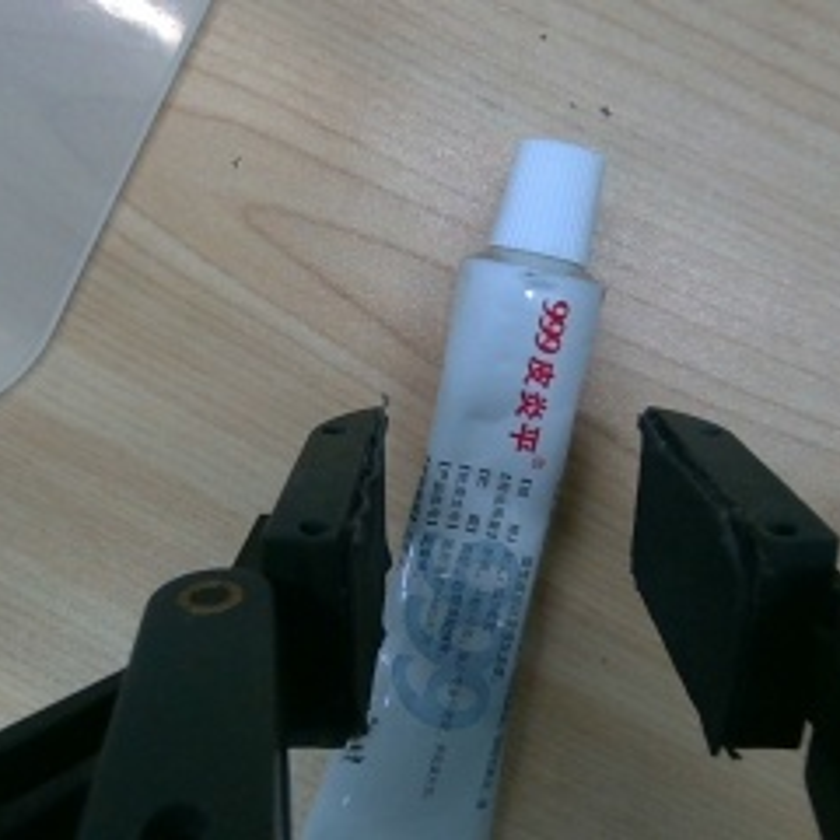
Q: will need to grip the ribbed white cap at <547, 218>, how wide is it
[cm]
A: around 1.3 centimetres
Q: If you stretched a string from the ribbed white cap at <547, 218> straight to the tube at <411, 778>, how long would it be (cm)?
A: around 8.9 centimetres
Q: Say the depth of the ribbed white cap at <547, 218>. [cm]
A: around 11.2 centimetres
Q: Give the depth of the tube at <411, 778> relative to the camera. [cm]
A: around 11.9 centimetres
